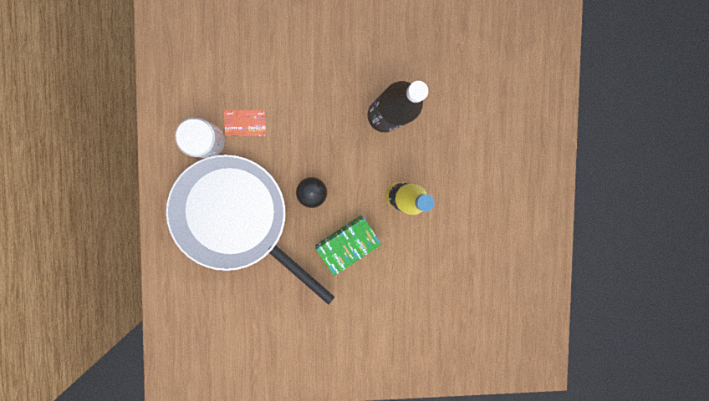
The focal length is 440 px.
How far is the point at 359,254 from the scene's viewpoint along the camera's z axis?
3.018 feet

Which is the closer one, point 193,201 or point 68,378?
point 193,201

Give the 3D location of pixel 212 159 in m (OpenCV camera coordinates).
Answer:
(-0.291, -0.085, 0.895)

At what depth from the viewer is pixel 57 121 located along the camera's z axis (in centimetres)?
103.9

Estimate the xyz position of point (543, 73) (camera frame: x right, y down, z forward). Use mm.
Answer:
(433, -293, 1001)

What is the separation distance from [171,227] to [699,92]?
90.37 inches

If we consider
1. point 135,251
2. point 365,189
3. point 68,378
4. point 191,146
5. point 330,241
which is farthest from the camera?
point 135,251

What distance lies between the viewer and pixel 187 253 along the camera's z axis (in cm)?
90.1

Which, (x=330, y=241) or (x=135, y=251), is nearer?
(x=330, y=241)

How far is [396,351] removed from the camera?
100.9 cm

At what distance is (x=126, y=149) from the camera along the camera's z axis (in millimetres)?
1437

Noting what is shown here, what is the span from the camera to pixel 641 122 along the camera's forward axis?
6.444 feet

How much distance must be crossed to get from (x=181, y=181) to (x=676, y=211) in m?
2.159

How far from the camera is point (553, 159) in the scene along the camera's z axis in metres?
1.018

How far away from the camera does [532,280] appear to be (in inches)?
40.66

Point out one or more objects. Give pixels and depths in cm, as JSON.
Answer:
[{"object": "bottle", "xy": [409, 198], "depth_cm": 80.9}, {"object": "can", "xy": [199, 138], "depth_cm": 82.4}, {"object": "box", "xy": [347, 245], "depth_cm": 91.6}, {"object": "pan", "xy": [231, 216], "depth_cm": 94.4}]

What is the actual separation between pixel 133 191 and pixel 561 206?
1.329m

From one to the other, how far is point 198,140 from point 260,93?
18.8cm
